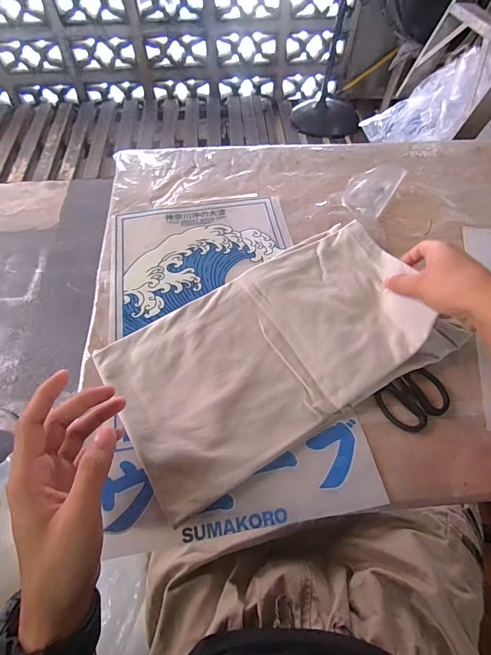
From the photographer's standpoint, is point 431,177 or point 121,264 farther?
point 431,177

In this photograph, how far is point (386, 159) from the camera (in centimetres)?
56.5

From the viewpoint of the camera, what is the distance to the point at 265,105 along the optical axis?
2.134 meters

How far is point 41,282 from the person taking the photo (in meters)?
1.425

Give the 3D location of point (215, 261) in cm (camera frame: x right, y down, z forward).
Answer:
(-4.0, -8.8, 45.2)

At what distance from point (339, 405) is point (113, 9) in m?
2.505

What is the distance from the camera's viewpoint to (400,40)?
173.0 centimetres

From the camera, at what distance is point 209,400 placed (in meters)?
0.343

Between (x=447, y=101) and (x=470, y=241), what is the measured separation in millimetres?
940

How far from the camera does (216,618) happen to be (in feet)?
1.391

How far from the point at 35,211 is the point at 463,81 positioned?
1847 millimetres

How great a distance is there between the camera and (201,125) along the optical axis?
2.110 meters

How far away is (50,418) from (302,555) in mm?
466

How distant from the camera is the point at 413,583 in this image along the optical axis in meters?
0.457

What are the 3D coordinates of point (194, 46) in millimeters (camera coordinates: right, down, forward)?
(-308, -1690, 2034)

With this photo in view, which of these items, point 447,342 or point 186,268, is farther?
point 186,268

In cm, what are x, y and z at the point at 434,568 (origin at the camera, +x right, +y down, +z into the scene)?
(26.6, 33.8, 47.5)

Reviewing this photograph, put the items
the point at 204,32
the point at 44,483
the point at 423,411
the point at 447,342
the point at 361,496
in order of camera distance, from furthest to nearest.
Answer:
the point at 204,32 > the point at 447,342 > the point at 423,411 > the point at 361,496 > the point at 44,483

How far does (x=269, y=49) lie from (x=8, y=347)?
2197 millimetres

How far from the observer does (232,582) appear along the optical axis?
1.514 ft

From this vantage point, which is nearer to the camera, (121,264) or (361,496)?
(361,496)

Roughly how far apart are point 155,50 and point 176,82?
7.89 inches

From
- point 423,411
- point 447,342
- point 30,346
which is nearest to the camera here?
point 423,411
